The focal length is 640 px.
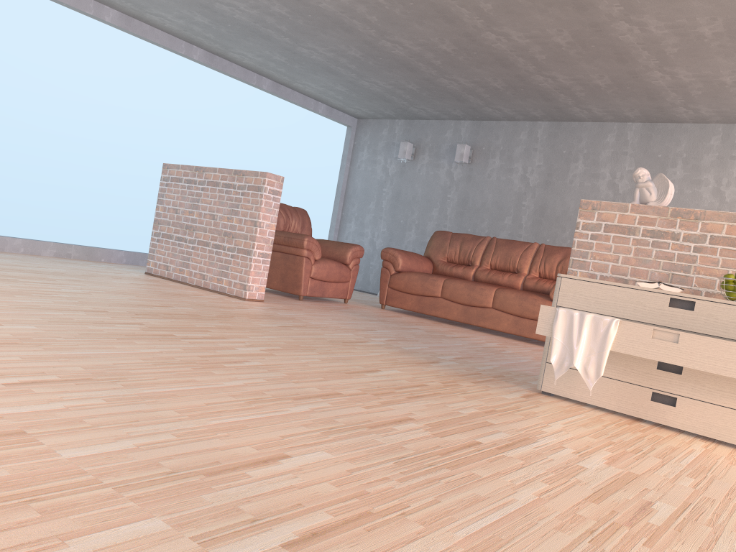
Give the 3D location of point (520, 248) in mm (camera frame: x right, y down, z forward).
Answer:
(1592, -289, 6646)

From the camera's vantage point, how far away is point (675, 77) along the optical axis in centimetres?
541

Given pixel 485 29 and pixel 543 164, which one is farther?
pixel 543 164

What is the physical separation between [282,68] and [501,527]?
671 centimetres

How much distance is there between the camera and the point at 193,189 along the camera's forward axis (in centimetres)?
568

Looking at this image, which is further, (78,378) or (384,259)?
(384,259)

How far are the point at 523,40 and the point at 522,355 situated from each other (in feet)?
8.35

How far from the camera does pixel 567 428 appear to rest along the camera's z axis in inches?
99.5

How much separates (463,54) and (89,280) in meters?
3.71

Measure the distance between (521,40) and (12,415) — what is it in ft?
15.6

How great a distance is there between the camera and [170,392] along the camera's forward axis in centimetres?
204

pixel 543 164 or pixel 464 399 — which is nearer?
pixel 464 399

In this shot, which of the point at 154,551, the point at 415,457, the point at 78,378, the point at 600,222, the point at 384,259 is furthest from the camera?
the point at 384,259

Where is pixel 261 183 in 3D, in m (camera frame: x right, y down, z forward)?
(-0.86, -0.75, 5.16)

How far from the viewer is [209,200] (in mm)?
5536

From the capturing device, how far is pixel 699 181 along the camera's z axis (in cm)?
658

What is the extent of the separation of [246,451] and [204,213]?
4.23 m

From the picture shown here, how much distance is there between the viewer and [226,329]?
3515 millimetres

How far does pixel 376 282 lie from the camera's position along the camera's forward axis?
8.91m

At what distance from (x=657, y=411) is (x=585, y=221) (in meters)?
1.17

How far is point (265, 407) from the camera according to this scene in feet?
6.75

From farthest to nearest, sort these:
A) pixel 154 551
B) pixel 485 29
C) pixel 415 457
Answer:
pixel 485 29, pixel 415 457, pixel 154 551

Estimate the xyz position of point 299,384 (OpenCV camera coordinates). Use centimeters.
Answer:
(-27, 42, 248)
